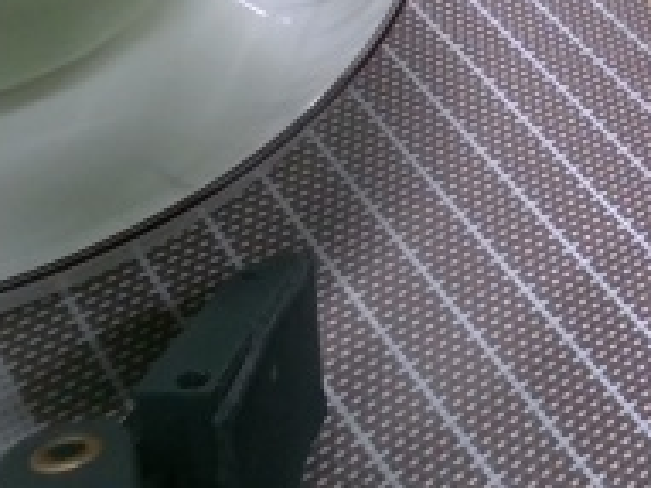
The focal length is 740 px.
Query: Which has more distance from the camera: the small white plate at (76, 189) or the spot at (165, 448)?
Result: The small white plate at (76, 189)
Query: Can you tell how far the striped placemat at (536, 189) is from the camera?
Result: 139 millimeters
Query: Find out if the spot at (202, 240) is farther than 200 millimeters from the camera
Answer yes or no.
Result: No
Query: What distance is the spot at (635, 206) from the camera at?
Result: 137 millimeters
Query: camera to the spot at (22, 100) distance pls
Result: 145 millimeters
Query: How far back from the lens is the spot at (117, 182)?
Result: 138 millimeters
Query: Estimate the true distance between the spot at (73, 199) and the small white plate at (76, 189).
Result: 2 millimeters
